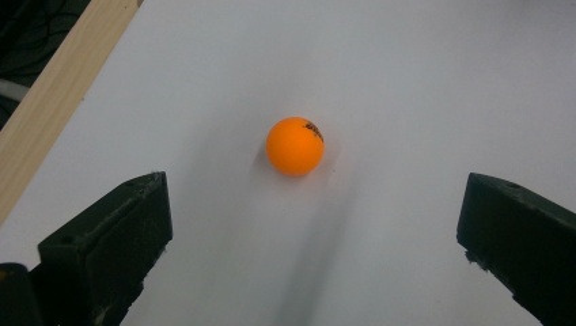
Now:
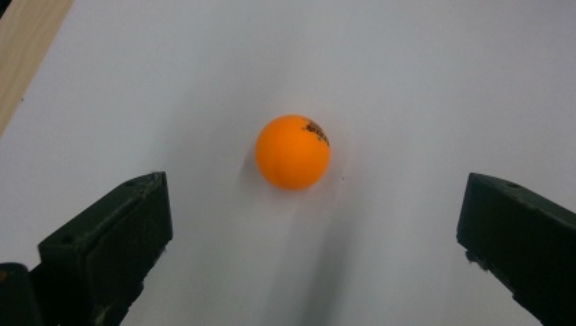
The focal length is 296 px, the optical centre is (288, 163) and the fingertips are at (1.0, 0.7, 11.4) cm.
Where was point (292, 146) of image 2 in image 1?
[293, 142]
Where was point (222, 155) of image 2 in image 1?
[237, 151]
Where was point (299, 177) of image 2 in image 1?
[297, 168]
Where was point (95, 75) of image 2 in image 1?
[141, 82]
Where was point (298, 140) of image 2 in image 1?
[298, 137]
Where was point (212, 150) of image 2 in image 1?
[230, 146]
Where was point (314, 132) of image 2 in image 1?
[311, 130]
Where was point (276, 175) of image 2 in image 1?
[280, 163]
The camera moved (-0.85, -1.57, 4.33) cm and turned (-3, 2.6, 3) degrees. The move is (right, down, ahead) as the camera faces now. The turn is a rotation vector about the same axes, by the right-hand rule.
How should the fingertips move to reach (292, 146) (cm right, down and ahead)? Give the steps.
Same point in image 1: (293, 142)
Lens distortion: small
With the camera's turn undone = (293, 142) rotated by (3, -2.6, -3) degrees = (278, 126)
Shift in y = 126 - 146 = -20 px
Pixels from centre = 126 - 163 = -37 px
Depth = (focal length × move down - pixels from centre × move ahead) / shift = (296 × (-1.57) - (-37) × 4.33) / (-20) = (-464.72 - (-160.21)) / (-20) = -304.51 / (-20) = 15.2 cm
Right of the camera = (x - centre x) × depth / focal length = (292 - 288) × 15.2 / 296 = 0.2 cm
Down from the camera = (y - centre y) × depth / focal length = (146 - 163) × 15.2 / 296 = -0.9 cm
From the fingertips = (right, down, depth) - fingertips = (0.2, -0.9, 15.2) - (1.0, 0.7, 11.4) = (-0.8, -1.6, 3.8) cm
If I closed now, would that point be between the fingertips? no
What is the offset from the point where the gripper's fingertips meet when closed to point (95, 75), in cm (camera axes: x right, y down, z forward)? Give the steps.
Same point in image 1: (141, 82)
Lens distortion: small
With the camera's turn undone = (141, 82) rotated by (3, -2.6, -3) degrees = (117, 71)
Shift in x = 117 - 95 = 22 px
Pixels from centre = 117 - 288 = -171 px
Depth = (focal length × move right - pixels from centre × move ahead) / shift = (296 × (-0.85) - (-171) × 4.33) / 22 = (-251.6 - (-740.43)) / 22 = 488.83 / 22 = 22.2 cm
Right of the camera ≈ -14.6 cm
Down from the camera ≈ -6.7 cm
From the fingertips = (right, down, depth) - fingertips = (-14.6, -6.7, 22.2) - (1.0, 0.7, 11.4) = (-15.6, -7.4, 10.8) cm
If I closed now, would that point be between the fingertips? no
